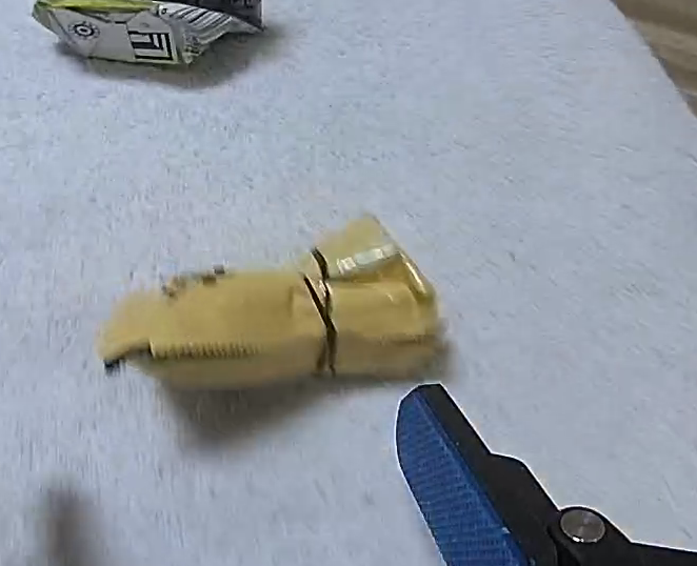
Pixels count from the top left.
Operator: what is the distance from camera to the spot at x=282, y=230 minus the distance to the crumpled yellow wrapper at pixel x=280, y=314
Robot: ~0.035 m
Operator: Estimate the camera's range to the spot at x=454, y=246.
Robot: ~0.160 m
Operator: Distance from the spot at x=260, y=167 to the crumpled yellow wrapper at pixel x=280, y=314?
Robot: ~0.061 m
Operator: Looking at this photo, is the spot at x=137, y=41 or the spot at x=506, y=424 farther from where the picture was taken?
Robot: The spot at x=137, y=41
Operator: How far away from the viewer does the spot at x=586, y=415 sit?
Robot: ~0.136 m
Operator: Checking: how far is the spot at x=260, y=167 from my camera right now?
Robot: ~0.173 m
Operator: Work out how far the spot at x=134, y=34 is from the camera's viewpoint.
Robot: ~0.185 m
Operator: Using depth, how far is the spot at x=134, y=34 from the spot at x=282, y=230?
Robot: ~0.085 m
